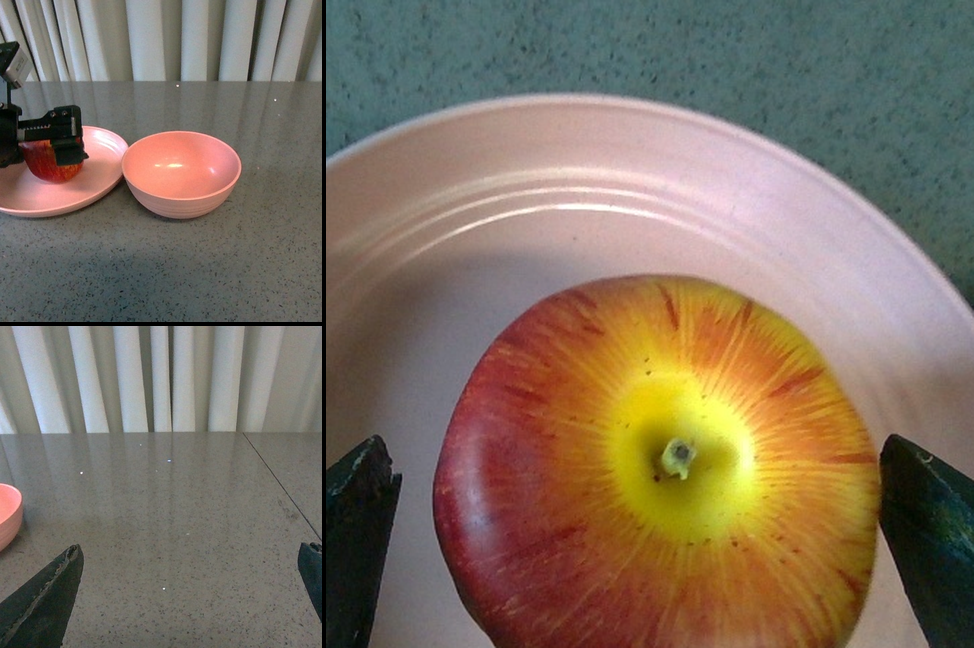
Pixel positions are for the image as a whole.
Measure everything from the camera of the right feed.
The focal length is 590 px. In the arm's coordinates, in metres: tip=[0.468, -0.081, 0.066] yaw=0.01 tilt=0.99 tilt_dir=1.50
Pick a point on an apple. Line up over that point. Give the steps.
Apple: pixel (656, 473)
Where the gripper would land: (623, 444)
Gap right in the picture ≈ 0.000 m
Gap up in the picture ≈ -0.009 m
Picture right, in the arm's axes = (cos(yaw), sin(yaw)) = (cos(0.01), sin(0.01)) = (1.000, 0.010)
Picture up, in the arm's axes = (-sin(yaw), cos(yaw)) = (-0.010, 1.000)
Move = gap right × picture right + gap up × picture up = 0.000 × (1.000, 0.010) + (-0.009) × (-0.010, 1.000) = (0.000, -0.009) m
New position = tip + move = (0.468, -0.081) + (0.000, -0.009) = (0.468, -0.090) m
Length of the move = √(0.000² + (-0.009)²) = 0.009 m
Lined up to begin with (within 0.02 m)? 0.009 < 0.02, so yes
